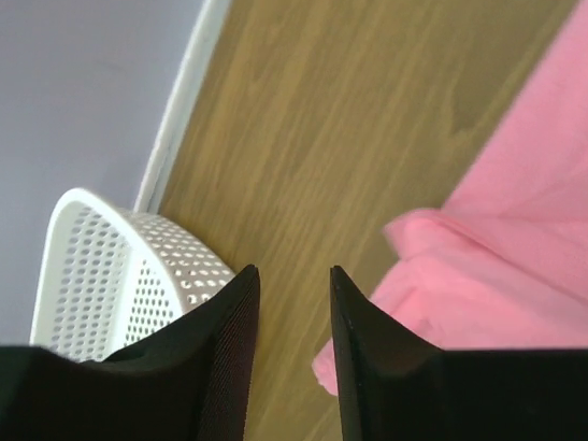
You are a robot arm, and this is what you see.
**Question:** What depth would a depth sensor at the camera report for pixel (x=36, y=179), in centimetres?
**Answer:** roughly 39.4 centimetres

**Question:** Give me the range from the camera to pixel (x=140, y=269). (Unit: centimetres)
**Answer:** roughly 45.3 centimetres

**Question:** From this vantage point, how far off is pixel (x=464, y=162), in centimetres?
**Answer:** roughly 23.3 centimetres

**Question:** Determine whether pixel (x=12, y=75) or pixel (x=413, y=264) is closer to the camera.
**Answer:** pixel (x=413, y=264)

